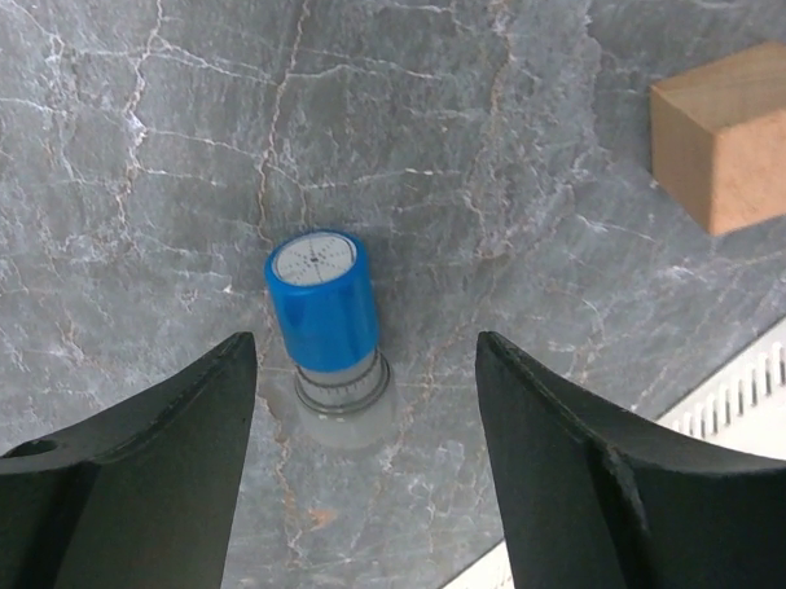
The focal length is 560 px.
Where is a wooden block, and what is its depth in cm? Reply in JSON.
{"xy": [751, 133], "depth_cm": 11.8}
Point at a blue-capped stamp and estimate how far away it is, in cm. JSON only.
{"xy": [324, 304], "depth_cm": 14.3}
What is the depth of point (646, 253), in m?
0.178
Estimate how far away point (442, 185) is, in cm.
15.3
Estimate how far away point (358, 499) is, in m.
0.262
